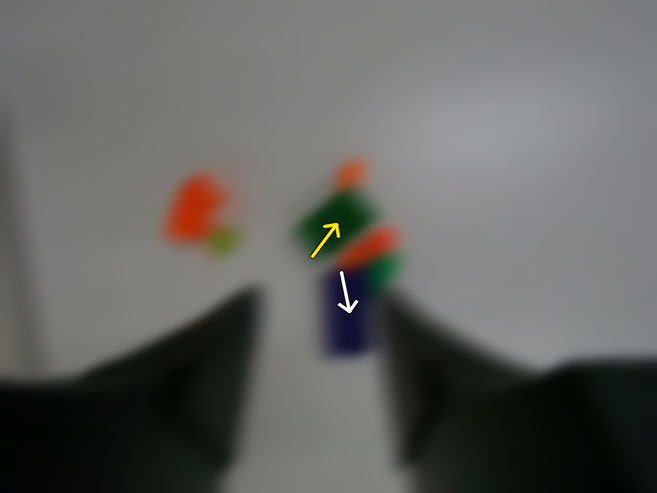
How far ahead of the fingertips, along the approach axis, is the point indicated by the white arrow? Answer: 71 millimeters
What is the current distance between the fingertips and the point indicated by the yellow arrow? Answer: 143 millimeters
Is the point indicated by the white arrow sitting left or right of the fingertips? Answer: right
